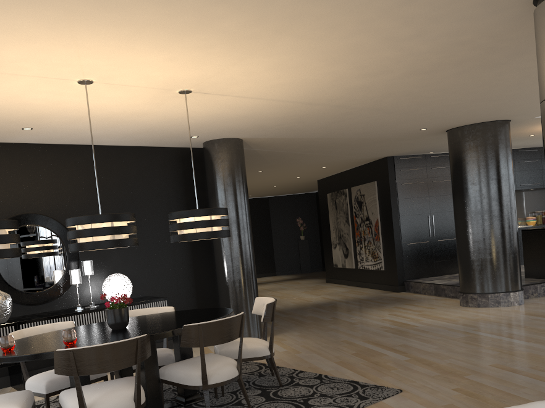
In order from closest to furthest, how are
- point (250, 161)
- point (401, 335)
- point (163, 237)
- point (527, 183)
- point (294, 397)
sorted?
point (294, 397) < point (401, 335) < point (163, 237) < point (250, 161) < point (527, 183)

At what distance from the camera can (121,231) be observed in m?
4.13

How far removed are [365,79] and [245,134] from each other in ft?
7.74

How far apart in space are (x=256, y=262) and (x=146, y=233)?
11.6 meters

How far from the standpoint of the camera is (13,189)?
6.19m

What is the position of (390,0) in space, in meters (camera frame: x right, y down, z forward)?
(0.71, -1.22, 3.47)

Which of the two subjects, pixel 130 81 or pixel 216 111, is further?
pixel 216 111

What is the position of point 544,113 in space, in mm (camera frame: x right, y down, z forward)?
(1739, -570, 3605)

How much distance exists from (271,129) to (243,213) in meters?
1.17

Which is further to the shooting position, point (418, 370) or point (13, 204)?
point (13, 204)

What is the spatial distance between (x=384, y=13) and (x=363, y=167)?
27.9 feet

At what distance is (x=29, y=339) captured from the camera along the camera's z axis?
13.6ft

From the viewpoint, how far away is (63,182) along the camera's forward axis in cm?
657

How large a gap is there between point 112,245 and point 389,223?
789cm

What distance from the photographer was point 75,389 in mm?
3713

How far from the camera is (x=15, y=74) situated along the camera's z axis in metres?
4.05

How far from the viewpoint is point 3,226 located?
11.9 feet

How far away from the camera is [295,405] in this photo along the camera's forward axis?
423 cm

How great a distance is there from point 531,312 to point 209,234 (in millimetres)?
5046

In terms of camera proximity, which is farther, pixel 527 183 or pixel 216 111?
pixel 527 183

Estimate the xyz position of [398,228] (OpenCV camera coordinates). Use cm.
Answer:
(254, 50, 1101)

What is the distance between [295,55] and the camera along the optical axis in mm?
4294

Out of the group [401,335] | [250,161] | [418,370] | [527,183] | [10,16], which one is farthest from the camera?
[527,183]
